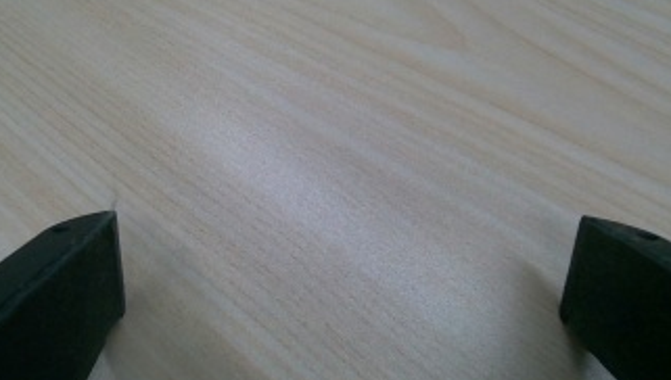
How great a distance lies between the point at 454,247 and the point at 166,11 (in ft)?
0.353

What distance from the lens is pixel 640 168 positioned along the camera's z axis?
120mm

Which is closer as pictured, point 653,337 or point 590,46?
point 653,337

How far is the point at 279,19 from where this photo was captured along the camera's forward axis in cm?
13.6

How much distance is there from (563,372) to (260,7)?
123mm

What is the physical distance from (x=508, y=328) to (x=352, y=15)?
0.317ft

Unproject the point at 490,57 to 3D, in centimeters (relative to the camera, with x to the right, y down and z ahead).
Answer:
(4.4, -3.8, 13.5)

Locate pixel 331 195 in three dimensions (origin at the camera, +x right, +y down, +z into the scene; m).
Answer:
(-0.001, 0.001, 0.110)

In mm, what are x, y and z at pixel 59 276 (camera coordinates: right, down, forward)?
(-38, 12, 59)

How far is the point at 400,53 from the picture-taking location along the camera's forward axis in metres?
0.133

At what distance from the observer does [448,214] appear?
0.110 m

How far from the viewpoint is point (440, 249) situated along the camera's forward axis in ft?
0.347

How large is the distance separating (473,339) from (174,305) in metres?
0.063

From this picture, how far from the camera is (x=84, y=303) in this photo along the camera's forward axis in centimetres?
6.6

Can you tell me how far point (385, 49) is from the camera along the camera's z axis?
0.133 metres

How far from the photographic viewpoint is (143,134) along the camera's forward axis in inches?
4.48

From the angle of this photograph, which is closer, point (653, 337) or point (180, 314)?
point (653, 337)

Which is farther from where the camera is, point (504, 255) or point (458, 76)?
point (458, 76)

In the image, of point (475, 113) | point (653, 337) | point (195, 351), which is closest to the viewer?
point (653, 337)

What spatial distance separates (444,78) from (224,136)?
0.206 feet

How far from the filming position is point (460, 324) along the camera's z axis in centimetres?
9.8

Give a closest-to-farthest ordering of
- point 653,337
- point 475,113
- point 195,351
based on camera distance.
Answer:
point 653,337 < point 195,351 < point 475,113

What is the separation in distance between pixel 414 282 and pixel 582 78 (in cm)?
8.0
